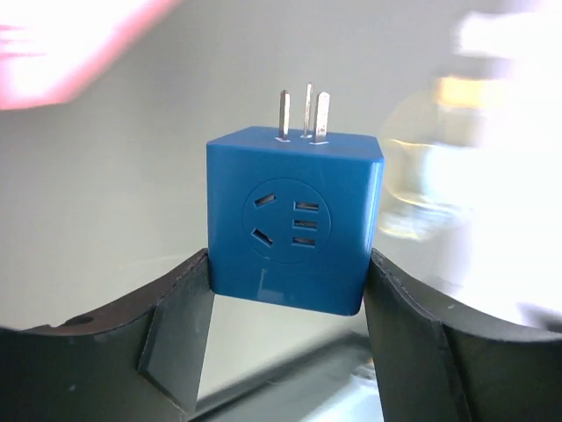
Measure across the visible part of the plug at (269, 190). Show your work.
Actual size ≈ 5.7 cm
Opposite edges: (207, 181), (376, 207)
Size in pixels = √((376 - 207)² + (207 - 181)²) = 171 px
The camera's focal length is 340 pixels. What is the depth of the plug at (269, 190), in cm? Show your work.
Depth = focal length · actual size / size in pixels = 340 · 5.7 / 171 = 11.3 cm
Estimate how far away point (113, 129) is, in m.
0.24
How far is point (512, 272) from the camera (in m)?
0.78
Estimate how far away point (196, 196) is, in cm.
30.4
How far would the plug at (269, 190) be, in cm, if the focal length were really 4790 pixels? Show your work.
Depth = focal length · actual size / size in pixels = 4790 · 5.7 / 171 = 159.7 cm
